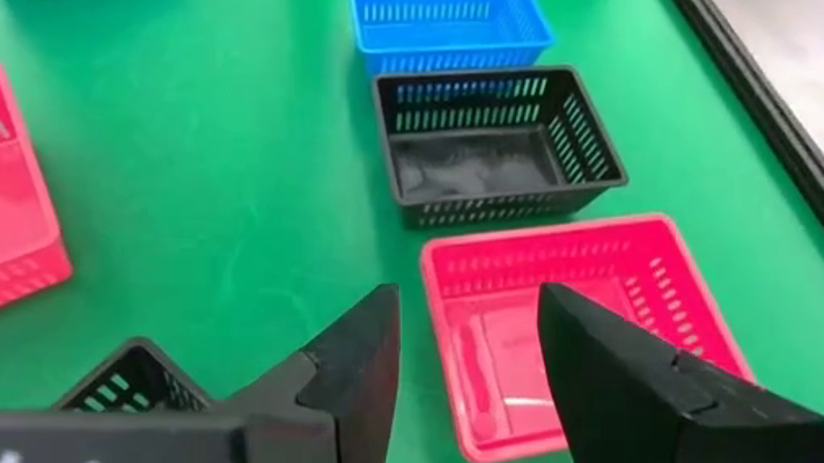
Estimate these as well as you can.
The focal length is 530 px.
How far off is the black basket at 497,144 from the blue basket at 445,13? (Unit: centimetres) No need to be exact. 15 centimetres.
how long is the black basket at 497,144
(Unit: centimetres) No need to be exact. 15 centimetres.
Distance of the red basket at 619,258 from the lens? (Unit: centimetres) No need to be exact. 32 centimetres.
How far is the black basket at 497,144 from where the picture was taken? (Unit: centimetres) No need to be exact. 40 centimetres.
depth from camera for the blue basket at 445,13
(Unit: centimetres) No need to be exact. 47 centimetres.
